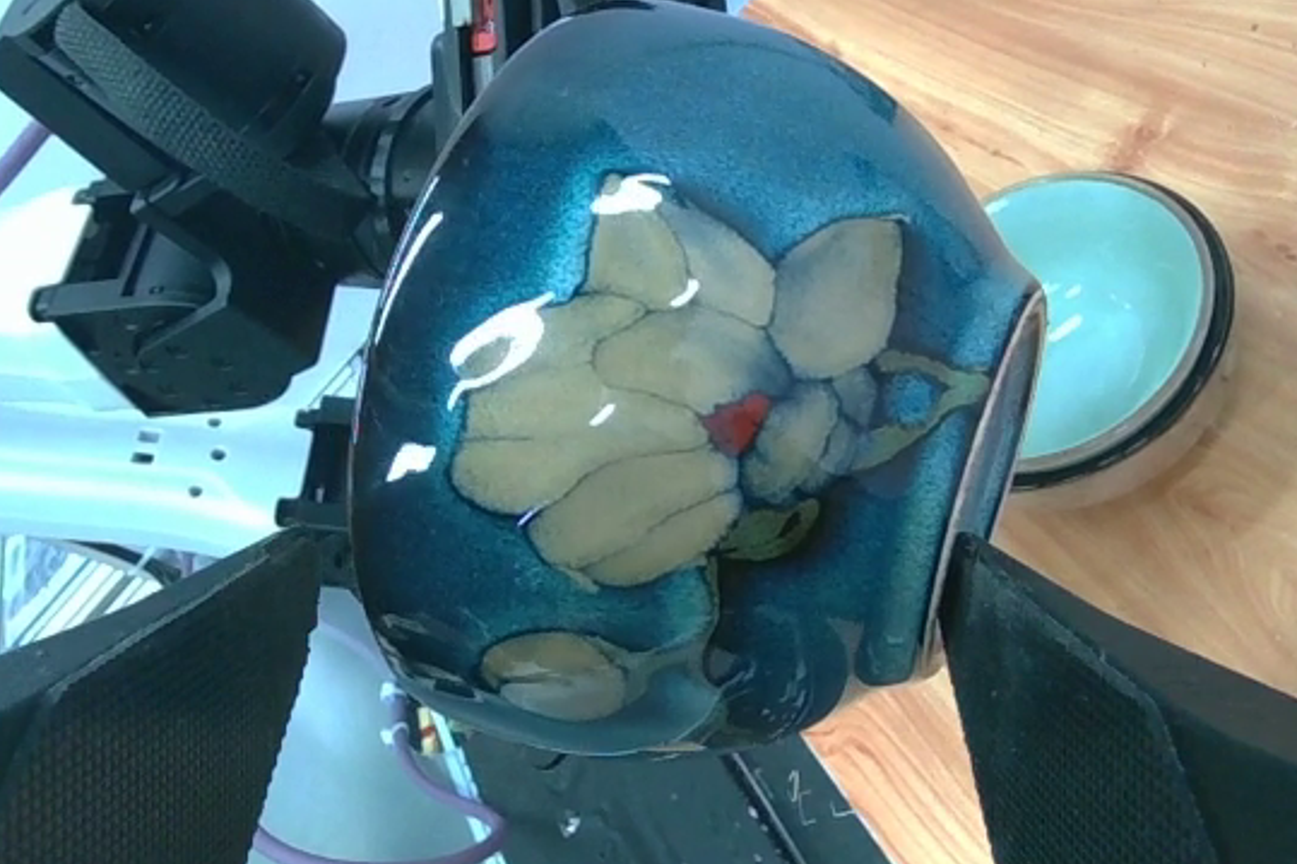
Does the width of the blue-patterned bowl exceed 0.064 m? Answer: Yep
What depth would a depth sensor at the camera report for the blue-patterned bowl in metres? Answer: ~0.118 m
